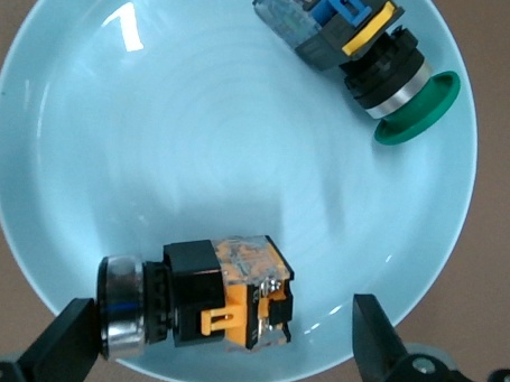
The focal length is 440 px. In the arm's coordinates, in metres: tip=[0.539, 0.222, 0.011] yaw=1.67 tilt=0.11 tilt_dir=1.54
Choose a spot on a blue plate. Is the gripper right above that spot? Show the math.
Blue plate: pixel (61, 204)
Spot straight below the gripper: (227, 305)
Gap right in the picture ≈ -0.065 m
Gap up in the picture ≈ 0.038 m
Picture right, in the arm's axes = (cos(yaw), sin(yaw)) = (cos(1.67), sin(1.67)) = (-0.099, 0.995)
Picture up, in the arm's axes = (-sin(yaw), cos(yaw)) = (-0.995, -0.099)
Move = gap right × picture right + gap up × picture up = -0.065 × (-0.099, 0.995) + 0.038 × (-0.995, -0.099) = (-0.031, -0.068) m
Target = tip + move = (0.539, 0.222) + (-0.031, -0.068) = (0.508, 0.154) m
Length of the move = √((-0.031)² + (-0.068)²) = 0.075 m
Lined up (within 0.02 m)? 0.075 ≥ 0.02, so no
